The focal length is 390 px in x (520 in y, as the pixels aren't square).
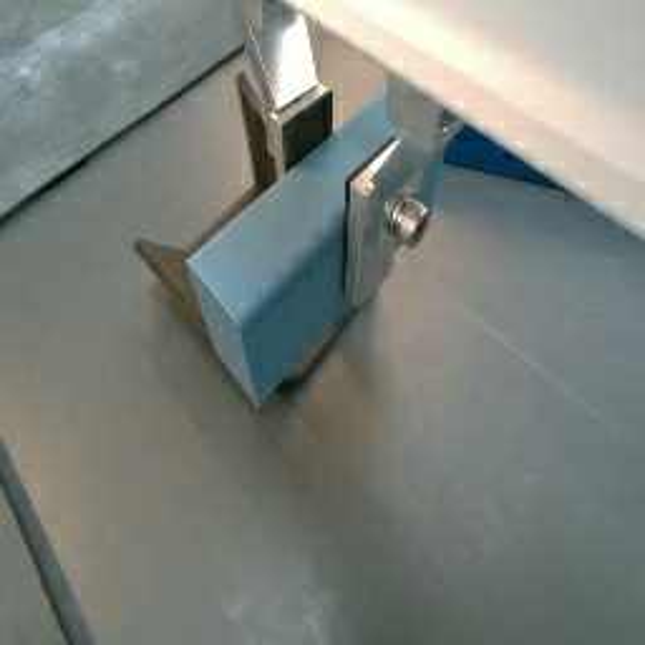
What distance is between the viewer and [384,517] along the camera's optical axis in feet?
0.668

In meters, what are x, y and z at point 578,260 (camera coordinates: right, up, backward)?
(0.180, 0.032, -0.267)

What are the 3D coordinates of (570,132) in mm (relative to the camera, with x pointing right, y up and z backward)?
(40, 22, -60)

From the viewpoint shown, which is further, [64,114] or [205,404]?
[64,114]

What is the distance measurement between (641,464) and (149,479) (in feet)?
0.874

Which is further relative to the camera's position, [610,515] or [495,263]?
[495,263]

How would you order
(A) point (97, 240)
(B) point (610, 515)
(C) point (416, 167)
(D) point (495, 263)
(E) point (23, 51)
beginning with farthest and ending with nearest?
(E) point (23, 51), (A) point (97, 240), (D) point (495, 263), (B) point (610, 515), (C) point (416, 167)

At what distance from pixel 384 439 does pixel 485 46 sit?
17.8 centimetres

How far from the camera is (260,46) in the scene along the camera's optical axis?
0.443 feet

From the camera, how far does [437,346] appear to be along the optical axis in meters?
0.246

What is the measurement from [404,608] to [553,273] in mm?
190

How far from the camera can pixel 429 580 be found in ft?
0.622

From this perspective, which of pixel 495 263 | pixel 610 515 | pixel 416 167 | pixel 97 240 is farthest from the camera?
pixel 97 240

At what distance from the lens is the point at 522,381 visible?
23.1cm

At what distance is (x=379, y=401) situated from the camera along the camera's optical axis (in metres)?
0.232

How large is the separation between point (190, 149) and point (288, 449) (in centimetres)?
23.3

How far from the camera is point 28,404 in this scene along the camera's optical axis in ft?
0.815

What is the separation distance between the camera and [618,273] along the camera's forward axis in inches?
10.23

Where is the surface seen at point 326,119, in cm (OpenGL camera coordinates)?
(0.4, 6.0, -15.5)

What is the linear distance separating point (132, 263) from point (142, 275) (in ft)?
0.047

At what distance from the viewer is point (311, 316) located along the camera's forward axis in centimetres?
14.4

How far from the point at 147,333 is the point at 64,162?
0.170m

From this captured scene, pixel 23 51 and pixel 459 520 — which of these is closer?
pixel 459 520
